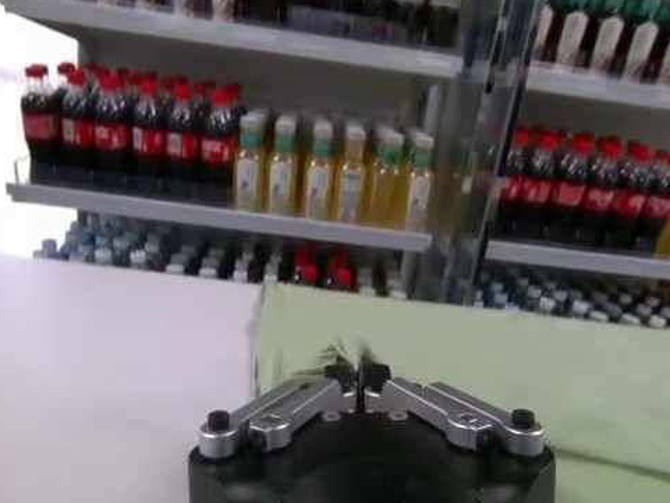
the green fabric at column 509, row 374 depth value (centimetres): 36.6
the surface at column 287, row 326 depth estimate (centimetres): 38.5
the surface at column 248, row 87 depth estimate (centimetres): 121.4
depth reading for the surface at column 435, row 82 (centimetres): 118.1
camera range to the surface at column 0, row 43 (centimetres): 138.8
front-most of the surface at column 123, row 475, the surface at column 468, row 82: surface at column 123, row 475
